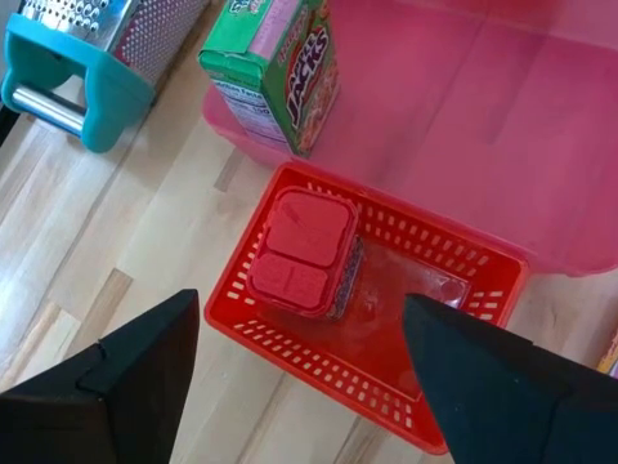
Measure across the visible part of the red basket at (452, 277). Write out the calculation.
Actual size ≈ 11.2 cm
Edge pixels: (319, 389), (413, 210)
Size in the image = √((413 − 319)² + (389 − 210)²) = 202 px
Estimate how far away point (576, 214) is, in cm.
26.6
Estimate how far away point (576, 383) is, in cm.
6.1
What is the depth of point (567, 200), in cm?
27.0
